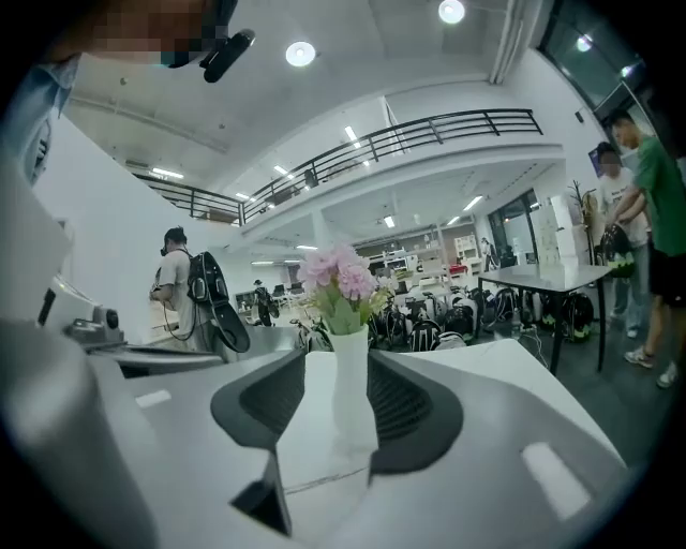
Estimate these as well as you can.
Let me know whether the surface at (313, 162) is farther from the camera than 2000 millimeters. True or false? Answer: true
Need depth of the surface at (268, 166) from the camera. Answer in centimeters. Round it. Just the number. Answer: 528
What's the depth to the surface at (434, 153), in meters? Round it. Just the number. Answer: 2.09
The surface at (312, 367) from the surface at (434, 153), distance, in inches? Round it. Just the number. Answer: 127
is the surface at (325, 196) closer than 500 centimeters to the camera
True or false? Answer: true
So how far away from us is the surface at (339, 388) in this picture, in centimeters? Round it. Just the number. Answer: 21
